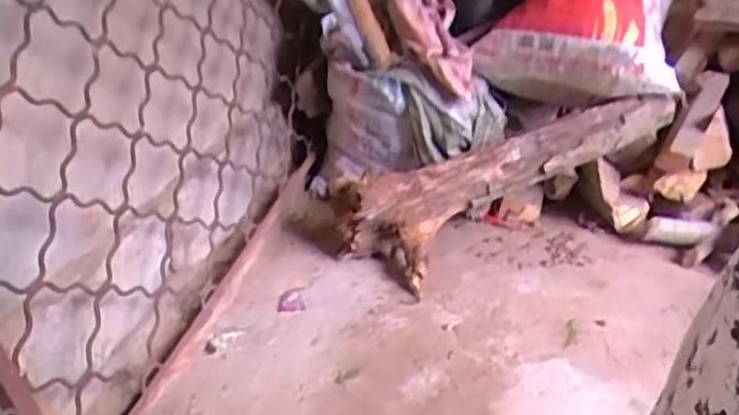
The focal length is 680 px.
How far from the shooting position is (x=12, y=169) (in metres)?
0.983

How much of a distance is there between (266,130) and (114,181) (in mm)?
533

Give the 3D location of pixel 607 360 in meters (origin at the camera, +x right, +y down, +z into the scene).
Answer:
(0.397, 0.255, 1.128)

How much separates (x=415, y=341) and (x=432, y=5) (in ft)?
2.793

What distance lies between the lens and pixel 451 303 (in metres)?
1.298

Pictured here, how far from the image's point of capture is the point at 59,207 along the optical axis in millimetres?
943

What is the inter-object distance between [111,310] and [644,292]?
943 millimetres

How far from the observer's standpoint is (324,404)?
107.9 centimetres

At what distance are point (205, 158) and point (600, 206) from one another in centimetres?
84.4

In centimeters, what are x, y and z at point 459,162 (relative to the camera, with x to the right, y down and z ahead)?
(18.8, -9.4, 140.7)

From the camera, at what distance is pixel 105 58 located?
3.396ft

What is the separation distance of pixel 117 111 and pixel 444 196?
0.656 m

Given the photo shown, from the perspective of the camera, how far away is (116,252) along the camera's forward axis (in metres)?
1.110

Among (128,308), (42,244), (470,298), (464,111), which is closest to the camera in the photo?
(42,244)

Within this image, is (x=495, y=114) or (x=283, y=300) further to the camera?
(x=495, y=114)

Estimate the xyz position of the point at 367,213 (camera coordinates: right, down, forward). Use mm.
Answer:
(-5, 12, 1398)

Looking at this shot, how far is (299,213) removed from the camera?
5.176 ft

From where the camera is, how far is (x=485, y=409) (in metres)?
1.039

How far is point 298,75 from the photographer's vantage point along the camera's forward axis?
5.820 ft

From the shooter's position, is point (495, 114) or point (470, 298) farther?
point (495, 114)

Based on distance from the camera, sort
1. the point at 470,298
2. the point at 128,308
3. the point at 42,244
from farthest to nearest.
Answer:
the point at 470,298 > the point at 128,308 > the point at 42,244

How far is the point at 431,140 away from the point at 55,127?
30.22 inches

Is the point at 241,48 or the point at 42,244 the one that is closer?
the point at 42,244
